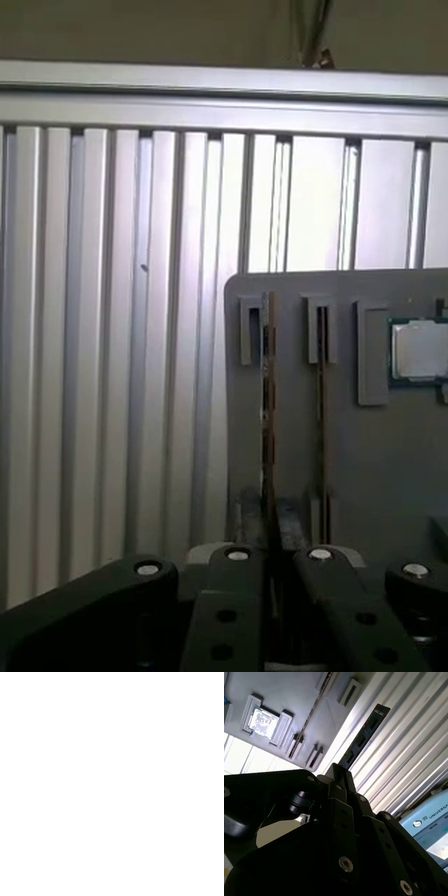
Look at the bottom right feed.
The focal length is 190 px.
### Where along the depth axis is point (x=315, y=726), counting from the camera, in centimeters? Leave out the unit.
28.5

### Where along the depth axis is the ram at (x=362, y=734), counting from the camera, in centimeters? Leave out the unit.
14.7

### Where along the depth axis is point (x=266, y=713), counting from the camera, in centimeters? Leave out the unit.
25.9

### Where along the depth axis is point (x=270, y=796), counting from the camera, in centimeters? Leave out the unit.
8.9

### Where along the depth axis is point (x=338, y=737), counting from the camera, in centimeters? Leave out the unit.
30.0

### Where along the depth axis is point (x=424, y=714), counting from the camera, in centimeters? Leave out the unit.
29.5

